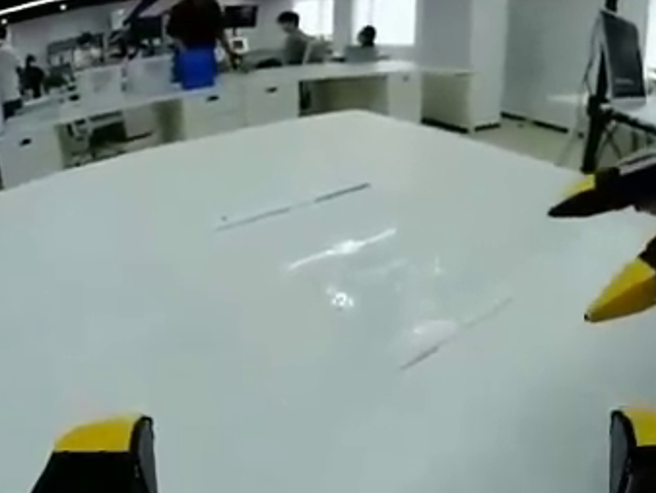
1. Give an estimate of the distance between the spot at pixel <625, 433> and the point near <231, 328>.
36.7 centimeters
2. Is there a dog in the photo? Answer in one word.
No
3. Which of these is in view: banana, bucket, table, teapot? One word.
Table
4. Please report the distance between the lens and the spot at pixel <556, 125>.
441.6 centimeters
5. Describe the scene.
A wrist camera looks across a glossy white tabletop with a clear plastic item lying on it, its edges marked by thin lines. Yellow and black gripper fingers show at the bottom corners and on the right. In the background, several people are in a bright office with white desks and windows.
6. dist the spot at pixel <534, 377> to the spot at pixel <556, 125>?
514.9 centimeters
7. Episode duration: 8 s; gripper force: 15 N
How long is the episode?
The episode is 8 s long.
8. What is the depth separation between the point near <231, 328> and the spot at pixel <468, 26>, the farther of the two?
357.8 centimeters
